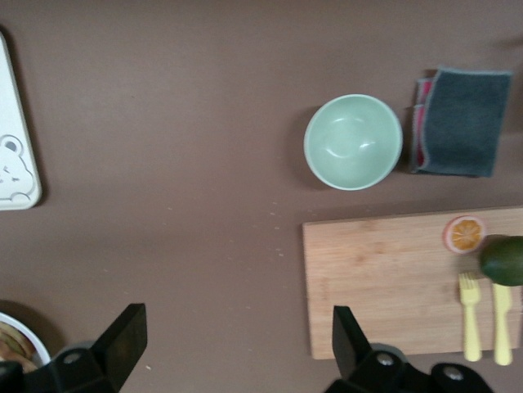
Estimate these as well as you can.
> Hooking the avocado and towing it rightward across the picture would take it which way, away from the centre or toward the centre?
[a] toward the centre [b] away from the centre
b
> Would the avocado survive a crop that discards the left half of the image?
[a] yes [b] no
a
